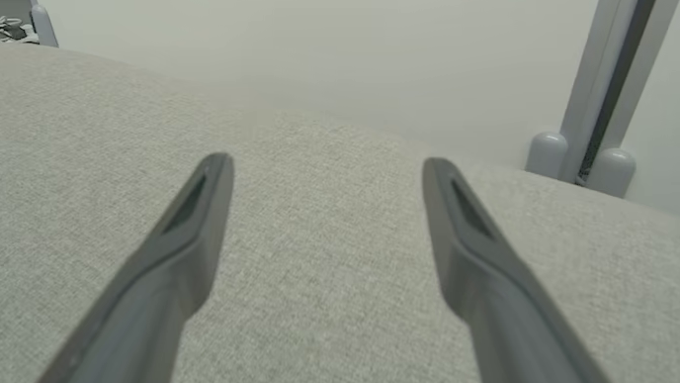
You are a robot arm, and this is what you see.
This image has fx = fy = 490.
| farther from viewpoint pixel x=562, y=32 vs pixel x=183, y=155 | Pixel x=562, y=32 |
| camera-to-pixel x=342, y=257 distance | 23cm |
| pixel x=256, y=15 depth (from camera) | 67cm |
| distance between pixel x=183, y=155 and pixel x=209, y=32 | 50cm |
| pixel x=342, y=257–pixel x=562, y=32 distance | 40cm |
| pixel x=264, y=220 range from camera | 25cm |
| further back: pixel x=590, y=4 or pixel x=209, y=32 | Pixel x=209, y=32 |
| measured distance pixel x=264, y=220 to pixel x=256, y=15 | 51cm |
